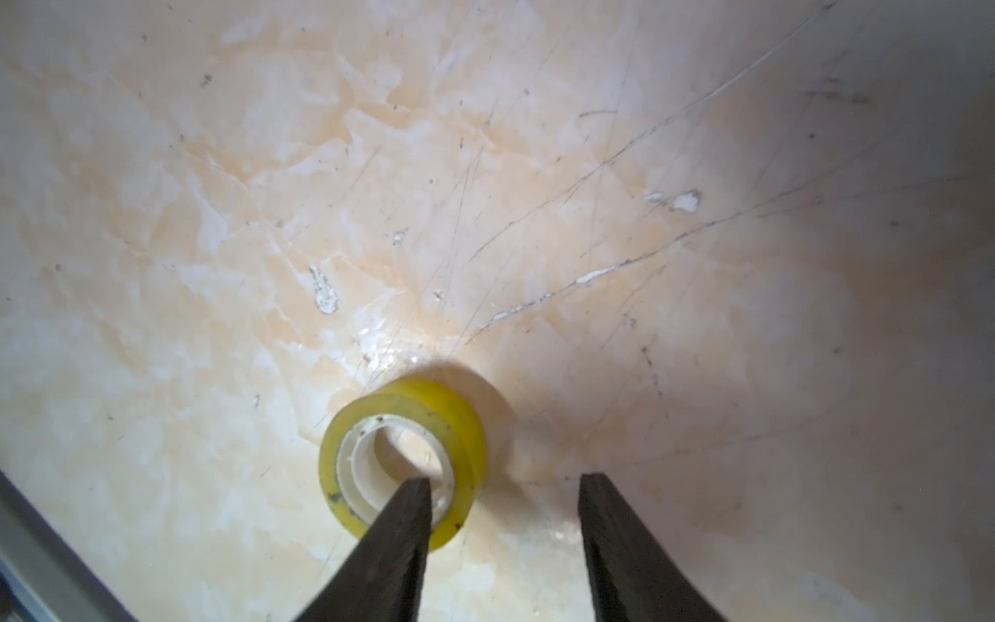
From the camera, how far is the yellowish roll at pixel 420,407?

9.9cm

How much should the claw move across and up or down to aim at the yellowish roll at pixel 420,407?

Left: 2.3cm; up: 2.0cm

